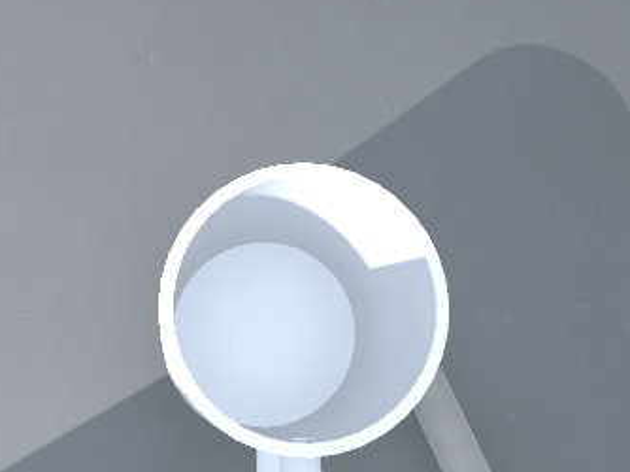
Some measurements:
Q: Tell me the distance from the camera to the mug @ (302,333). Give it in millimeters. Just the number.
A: 276
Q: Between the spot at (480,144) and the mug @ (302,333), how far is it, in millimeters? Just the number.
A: 99
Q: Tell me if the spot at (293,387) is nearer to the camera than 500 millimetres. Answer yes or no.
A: Yes.
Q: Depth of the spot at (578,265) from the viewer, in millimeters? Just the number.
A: 302
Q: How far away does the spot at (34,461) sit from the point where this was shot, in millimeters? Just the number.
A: 259
